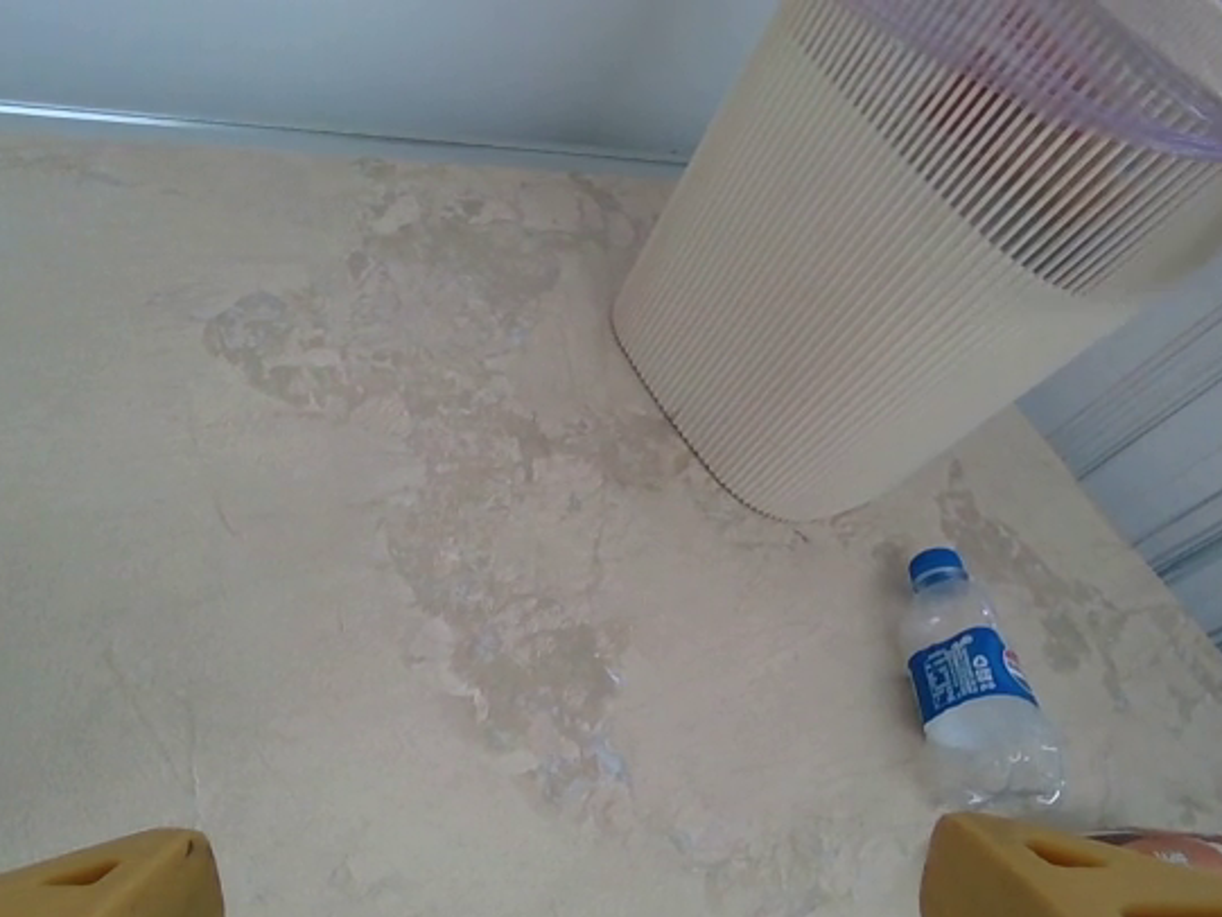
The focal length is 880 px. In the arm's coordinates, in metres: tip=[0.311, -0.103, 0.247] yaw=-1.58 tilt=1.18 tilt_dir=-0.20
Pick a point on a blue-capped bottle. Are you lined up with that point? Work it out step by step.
Blue-capped bottle: pixel (994, 750)
Where the gripper would land if lowered straight down: below the image
Offset right in the image ~ 0.320 m
Offset up in the image ~ 0.158 m
Image right, in the arm's axes = (cos(yaw), sin(yaw)) = (cos(-1.58), sin(-1.58)) = (-0.009, -1.000)
Image up, in the arm's axes = (-sin(yaw), cos(yaw)) = (1.000, -0.009)
Move = offset right * image right + offset up * image up = 0.320 * (-0.009, -1.000) + 0.158 * (1.000, -0.009) = (0.155, -0.321) m
New position = tip + move = (0.311, -0.103) + (0.155, -0.321) = (0.466, -0.424) m
Length of the move = sqrt(0.155**2 + (-0.321)**2) = 0.356 m
Lined up (within 0.02 m)? 0.356 >= 0.02, so no
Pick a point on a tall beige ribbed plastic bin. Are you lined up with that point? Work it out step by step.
Tall beige ribbed plastic bin: pixel (893, 238)
Where the gripper would land if lowered straight down: below the image
Offset right in the image ~ 0.186 m
Offset up in the image ~ 0.318 m
Image right, in the arm's axes = (cos(yaw), sin(yaw)) = (cos(-1.58), sin(-1.58)) = (-0.009, -1.000)
Image up, in the arm's axes = (-sin(yaw), cos(yaw)) = (1.000, -0.009)
Move = offset right * image right + offset up * image up = 0.186 * (-0.009, -1.000) + 0.318 * (1.000, -0.009) = (0.316, -0.189) m
New position = tip + move = (0.311, -0.103) + (0.316, -0.189) = (0.627, -0.292) m
Length of the move = sqrt(0.316**2 + (-0.189)**2) = 0.368 m
Lined up (within 0.02 m)? 0.368 >= 0.02, so no
